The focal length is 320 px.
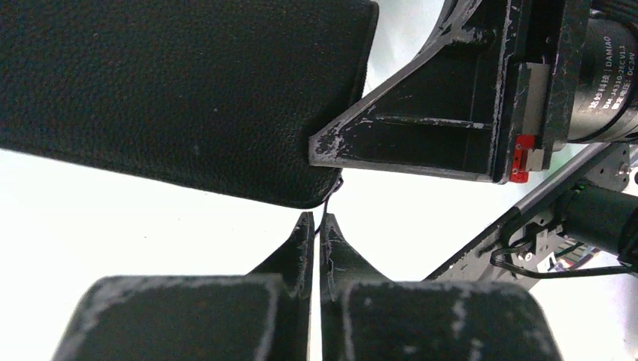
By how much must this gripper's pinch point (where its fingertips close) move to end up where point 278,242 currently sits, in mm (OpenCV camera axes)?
(-29, 26, 87)

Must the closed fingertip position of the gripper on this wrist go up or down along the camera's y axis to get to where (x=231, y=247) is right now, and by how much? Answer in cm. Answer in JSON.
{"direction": "down", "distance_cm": 2.7}

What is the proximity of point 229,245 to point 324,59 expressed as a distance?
0.138 metres

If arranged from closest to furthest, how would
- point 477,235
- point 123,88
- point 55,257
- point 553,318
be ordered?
point 123,88 → point 55,257 → point 477,235 → point 553,318

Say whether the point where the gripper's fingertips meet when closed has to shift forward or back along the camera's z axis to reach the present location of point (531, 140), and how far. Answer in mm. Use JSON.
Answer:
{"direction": "back", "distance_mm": 22}

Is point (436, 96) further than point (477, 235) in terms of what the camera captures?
No

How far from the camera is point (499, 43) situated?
5.07 inches

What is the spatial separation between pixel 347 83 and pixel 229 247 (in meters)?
0.136

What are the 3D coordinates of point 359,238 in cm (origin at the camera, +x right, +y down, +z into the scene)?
(3.1, 4.7, 26.4)

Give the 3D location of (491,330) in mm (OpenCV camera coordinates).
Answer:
(16, 14, 30)

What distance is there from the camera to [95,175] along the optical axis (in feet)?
0.584

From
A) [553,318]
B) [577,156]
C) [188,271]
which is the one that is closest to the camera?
[188,271]

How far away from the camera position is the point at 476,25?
0.133 meters

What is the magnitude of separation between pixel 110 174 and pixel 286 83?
0.377 ft

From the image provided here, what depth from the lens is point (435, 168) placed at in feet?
0.484

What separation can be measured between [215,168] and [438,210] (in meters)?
0.216

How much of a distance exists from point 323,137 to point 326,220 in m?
0.040

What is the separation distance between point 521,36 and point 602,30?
0.037 metres

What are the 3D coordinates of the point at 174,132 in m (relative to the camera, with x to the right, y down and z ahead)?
(-0.062, -0.020, 0.137)

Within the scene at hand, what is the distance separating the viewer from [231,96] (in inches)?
5.65

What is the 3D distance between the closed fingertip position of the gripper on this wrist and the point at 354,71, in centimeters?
7.6

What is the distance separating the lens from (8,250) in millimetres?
172

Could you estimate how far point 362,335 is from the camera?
0.030m

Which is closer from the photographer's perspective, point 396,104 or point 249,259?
point 396,104

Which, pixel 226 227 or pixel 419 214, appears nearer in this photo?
pixel 226 227

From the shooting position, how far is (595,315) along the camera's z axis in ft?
1.594

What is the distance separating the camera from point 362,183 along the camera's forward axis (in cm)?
25.1
